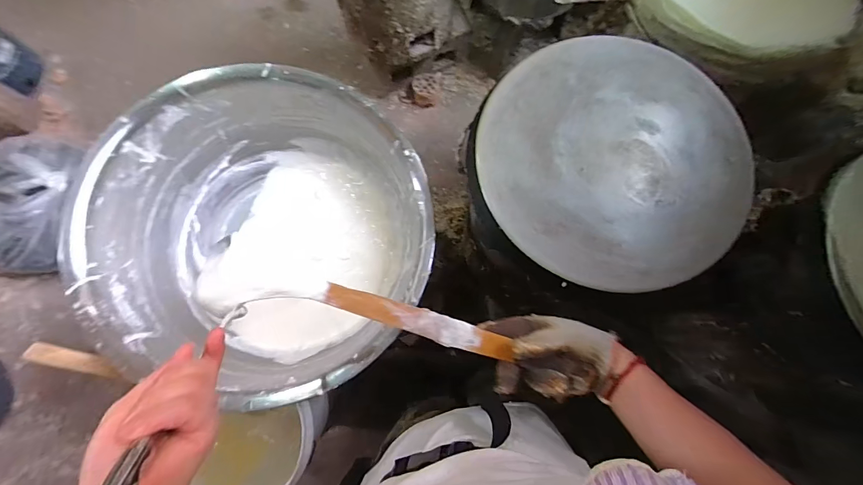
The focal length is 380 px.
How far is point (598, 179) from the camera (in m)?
0.520
